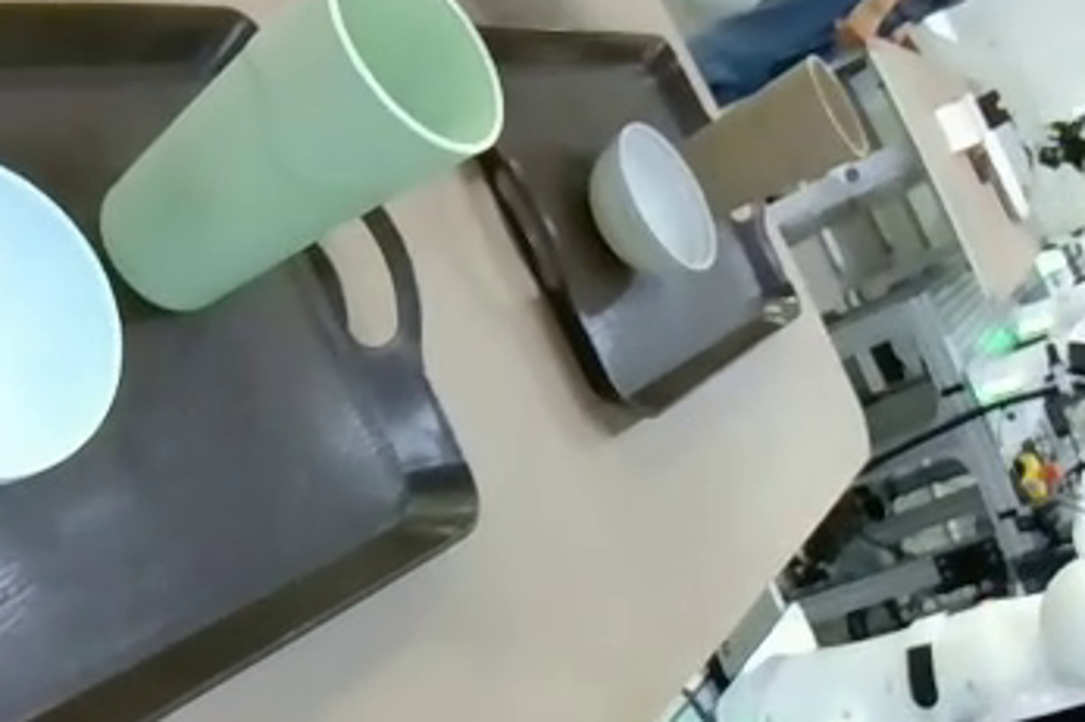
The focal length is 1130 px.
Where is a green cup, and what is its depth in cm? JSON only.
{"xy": [358, 98], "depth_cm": 39.3}
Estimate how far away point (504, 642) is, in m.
0.658
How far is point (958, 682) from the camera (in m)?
0.998
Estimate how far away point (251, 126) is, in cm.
42.2
